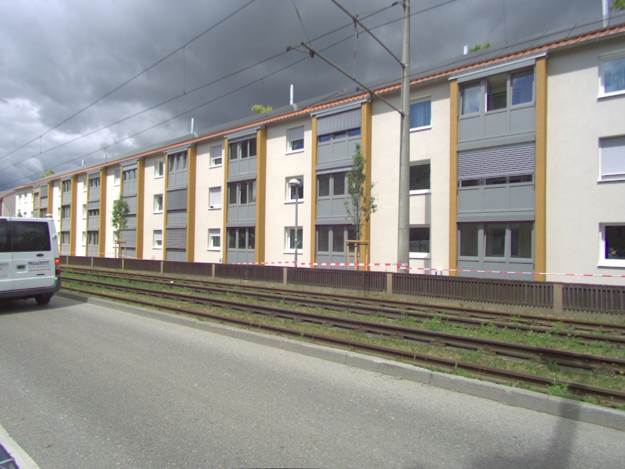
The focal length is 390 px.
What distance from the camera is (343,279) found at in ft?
40.5

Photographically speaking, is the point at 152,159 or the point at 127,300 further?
the point at 152,159

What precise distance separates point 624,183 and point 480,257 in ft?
15.3

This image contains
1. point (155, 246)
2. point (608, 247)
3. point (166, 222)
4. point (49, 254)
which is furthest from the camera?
point (155, 246)

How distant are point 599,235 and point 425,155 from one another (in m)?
6.44

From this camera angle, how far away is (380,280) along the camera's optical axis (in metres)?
11.6

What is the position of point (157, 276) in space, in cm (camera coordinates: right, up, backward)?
(-764, -200, -1866)

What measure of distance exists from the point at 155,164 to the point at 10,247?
23.3m

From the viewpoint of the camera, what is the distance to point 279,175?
21511mm

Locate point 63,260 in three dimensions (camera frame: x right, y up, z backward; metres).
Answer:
(-5.50, -0.55, -8.22)

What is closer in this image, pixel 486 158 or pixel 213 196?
pixel 486 158

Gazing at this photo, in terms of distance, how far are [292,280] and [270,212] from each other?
8838mm

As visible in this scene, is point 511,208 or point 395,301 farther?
point 511,208

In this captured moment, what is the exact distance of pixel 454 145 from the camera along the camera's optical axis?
606 inches

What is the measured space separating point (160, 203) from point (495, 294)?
26.1 m

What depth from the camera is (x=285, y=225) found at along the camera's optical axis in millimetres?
21104

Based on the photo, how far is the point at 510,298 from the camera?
966 centimetres

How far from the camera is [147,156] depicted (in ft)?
95.1

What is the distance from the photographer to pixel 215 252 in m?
24.6

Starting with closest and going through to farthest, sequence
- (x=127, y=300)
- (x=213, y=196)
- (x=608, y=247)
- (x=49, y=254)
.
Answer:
(x=49, y=254) → (x=127, y=300) → (x=608, y=247) → (x=213, y=196)

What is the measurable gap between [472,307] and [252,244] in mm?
16282

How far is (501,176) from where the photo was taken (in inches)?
570

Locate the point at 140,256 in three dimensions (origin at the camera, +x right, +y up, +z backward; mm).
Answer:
(-13633, -1678, -29989)
